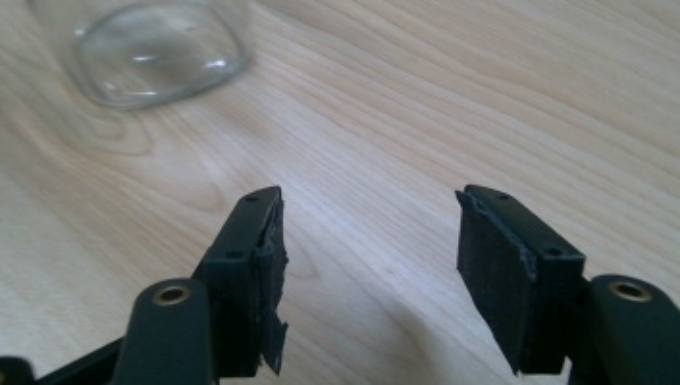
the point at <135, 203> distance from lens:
0.138 m
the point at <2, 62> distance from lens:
0.171 m
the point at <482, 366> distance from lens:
0.117 m
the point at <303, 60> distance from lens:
0.186 m
